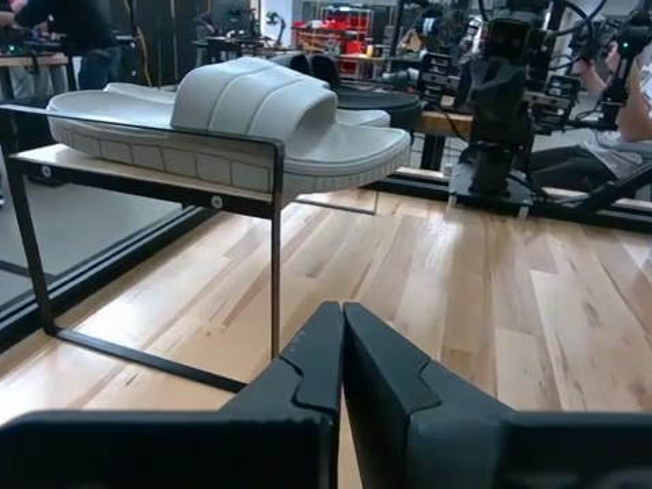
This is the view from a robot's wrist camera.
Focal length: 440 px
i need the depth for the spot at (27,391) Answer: 29 centimeters.
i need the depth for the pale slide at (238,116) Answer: 24 centimeters.
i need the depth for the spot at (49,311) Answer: 34 centimeters.
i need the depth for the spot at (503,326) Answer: 41 centimeters.
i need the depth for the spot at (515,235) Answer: 62 centimeters.
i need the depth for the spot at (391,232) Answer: 59 centimeters.
